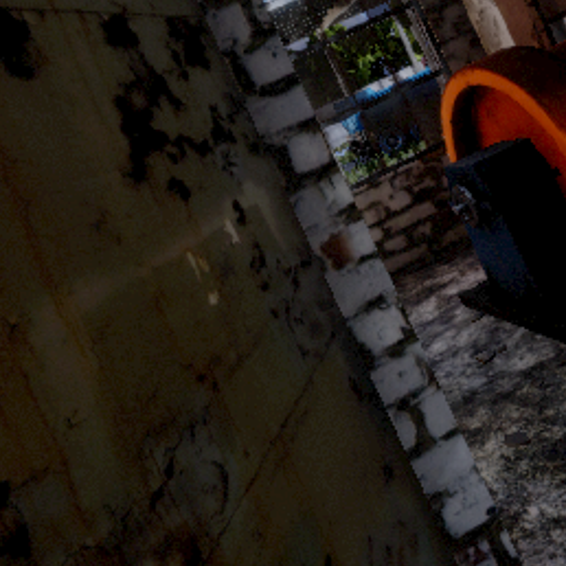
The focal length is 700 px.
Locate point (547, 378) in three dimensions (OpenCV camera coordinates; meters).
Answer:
(1.99, 0.66, 5.66)

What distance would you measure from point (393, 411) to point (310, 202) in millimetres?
1107

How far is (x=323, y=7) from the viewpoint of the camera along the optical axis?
34.8m

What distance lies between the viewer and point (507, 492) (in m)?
4.60

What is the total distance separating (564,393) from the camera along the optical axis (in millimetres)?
5347

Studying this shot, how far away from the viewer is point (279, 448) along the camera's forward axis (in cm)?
259

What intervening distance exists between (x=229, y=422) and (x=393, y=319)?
1.48 metres

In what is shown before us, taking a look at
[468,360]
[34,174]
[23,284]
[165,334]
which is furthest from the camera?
[468,360]

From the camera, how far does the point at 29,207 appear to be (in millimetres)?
1796

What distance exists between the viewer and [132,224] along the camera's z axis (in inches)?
86.3

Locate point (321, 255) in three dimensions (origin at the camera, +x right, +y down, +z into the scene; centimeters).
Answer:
(18, -16, 351)

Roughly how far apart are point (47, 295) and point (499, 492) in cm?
362

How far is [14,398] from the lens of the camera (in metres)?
1.60

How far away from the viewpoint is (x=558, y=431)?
4.95 metres

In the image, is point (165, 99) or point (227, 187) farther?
point (227, 187)

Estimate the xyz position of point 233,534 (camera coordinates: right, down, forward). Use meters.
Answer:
(-0.15, 0.70, 2.19)

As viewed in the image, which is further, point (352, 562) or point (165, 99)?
point (352, 562)

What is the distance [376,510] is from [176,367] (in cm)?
138

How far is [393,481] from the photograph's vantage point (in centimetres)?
344

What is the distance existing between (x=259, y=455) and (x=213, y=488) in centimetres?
31

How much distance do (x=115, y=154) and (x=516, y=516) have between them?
10.8ft

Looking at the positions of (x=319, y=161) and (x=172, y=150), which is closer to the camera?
(x=172, y=150)

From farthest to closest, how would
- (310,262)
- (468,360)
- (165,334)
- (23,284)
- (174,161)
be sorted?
(468,360) > (310,262) > (174,161) > (165,334) > (23,284)
